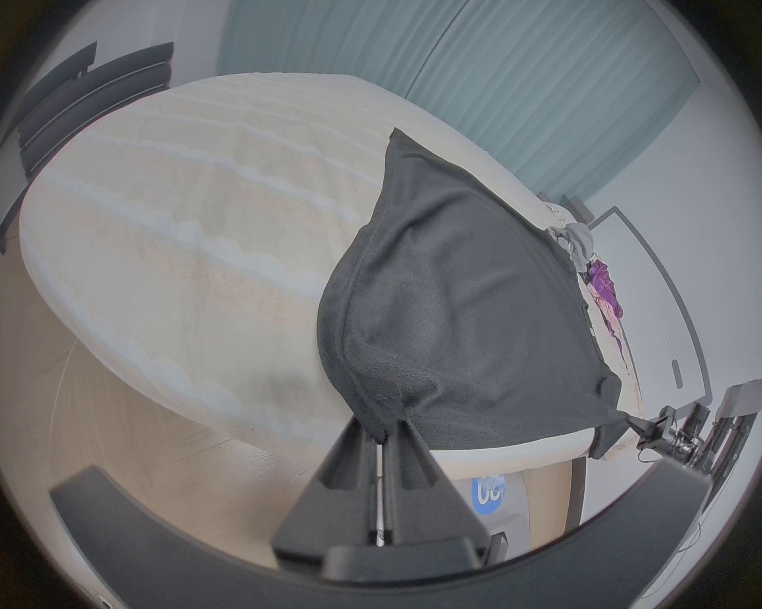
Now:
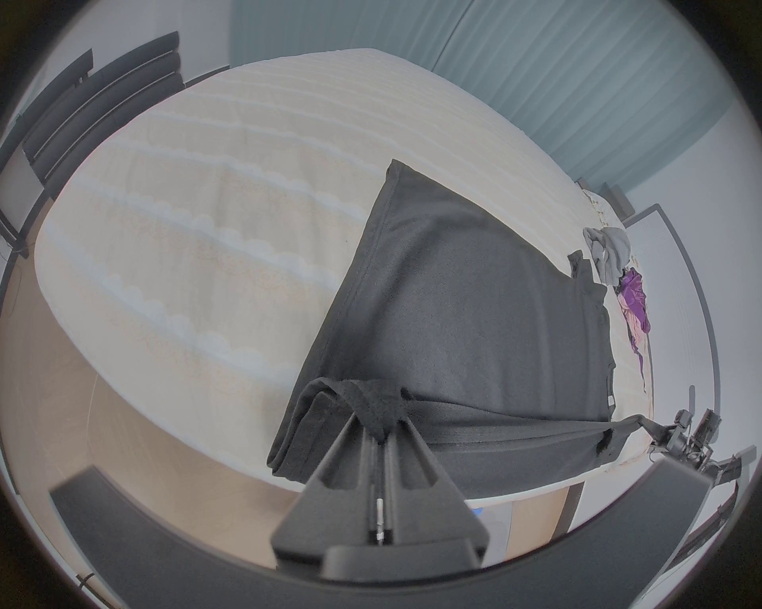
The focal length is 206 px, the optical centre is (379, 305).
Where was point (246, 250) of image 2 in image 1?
[265, 182]
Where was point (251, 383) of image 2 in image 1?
[263, 288]
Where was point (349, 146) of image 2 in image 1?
[349, 135]
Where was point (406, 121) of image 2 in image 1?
[391, 128]
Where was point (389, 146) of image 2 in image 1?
[380, 140]
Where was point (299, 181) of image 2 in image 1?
[310, 148]
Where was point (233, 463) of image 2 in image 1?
[221, 403]
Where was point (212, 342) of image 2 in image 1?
[221, 247]
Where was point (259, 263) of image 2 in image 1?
[278, 192]
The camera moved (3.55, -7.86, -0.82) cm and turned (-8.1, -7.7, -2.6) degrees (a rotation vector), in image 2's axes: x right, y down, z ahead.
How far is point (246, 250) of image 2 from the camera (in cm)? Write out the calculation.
Same point in image 1: (265, 182)
Lens distortion: too large to triangulate
Depth by eye ≈ 14.2 cm
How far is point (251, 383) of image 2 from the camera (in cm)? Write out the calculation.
Same point in image 1: (263, 288)
Lens distortion: too large to triangulate
Depth by eye ≈ 11.8 cm
